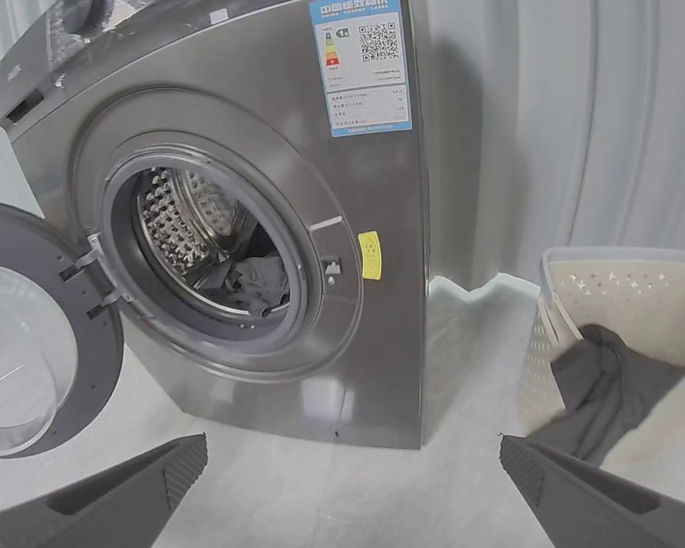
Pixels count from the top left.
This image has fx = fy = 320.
From the camera, how far is point <235, 431>?
=> 69.5 cm
What's the distance to point <568, 463> from the camera position?
=> 6.9 cm
What's the range from the camera to point <506, 411>?
=> 62.2 cm
Can you tell how far point <264, 191> is from the camera?
=> 31.6 cm
please estimate depth for point <96, 179>
=> 35.3 cm
More than 30 cm between the camera and point <79, 213>? Yes or no?
=> yes
how far point <135, 114> from point <264, 191>
=> 17.3 cm
Looking at this photo, what's the depth of point <135, 114>?
=> 28.5 cm
